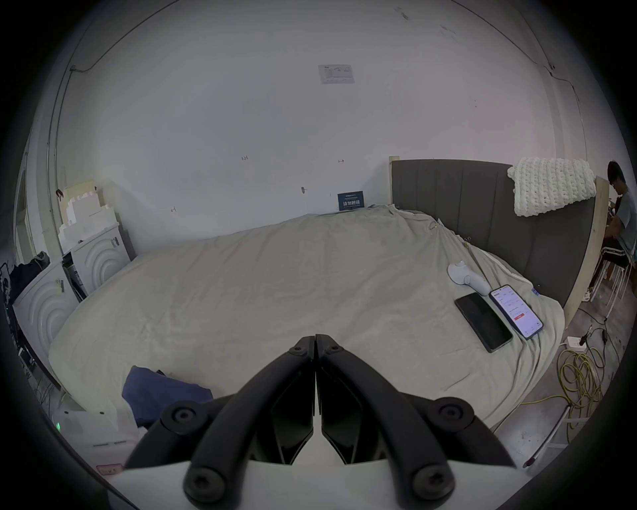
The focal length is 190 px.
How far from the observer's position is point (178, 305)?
0.47 metres

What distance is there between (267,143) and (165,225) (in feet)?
3.26

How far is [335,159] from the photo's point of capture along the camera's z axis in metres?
1.12

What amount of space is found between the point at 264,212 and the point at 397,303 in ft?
3.46

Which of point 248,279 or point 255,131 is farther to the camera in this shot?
point 255,131

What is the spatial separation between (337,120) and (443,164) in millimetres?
754

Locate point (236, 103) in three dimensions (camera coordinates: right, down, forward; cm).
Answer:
(-52.8, -97.8, 87.8)

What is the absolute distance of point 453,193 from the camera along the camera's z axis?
567mm

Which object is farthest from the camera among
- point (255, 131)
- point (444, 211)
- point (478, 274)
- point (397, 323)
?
point (255, 131)

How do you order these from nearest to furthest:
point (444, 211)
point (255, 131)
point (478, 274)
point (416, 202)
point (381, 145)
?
point (478, 274) < point (444, 211) < point (416, 202) < point (255, 131) < point (381, 145)

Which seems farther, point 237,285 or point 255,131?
point 255,131

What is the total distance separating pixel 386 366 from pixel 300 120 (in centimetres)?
128.1

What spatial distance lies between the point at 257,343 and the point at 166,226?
1.39 meters

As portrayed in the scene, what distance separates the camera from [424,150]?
1116 mm

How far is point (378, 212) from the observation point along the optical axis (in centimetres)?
100.4

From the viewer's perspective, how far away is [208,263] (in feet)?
2.38

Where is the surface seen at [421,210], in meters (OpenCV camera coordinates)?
(0.503, -0.221, 0.818)

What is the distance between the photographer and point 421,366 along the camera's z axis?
25.3 cm

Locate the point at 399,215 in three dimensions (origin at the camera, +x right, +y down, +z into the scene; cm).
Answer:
(39.3, -19.3, 85.6)

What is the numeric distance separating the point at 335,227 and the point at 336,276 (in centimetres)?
41.7

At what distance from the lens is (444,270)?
0.44 meters

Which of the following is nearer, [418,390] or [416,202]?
[418,390]

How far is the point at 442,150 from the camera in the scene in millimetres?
1115
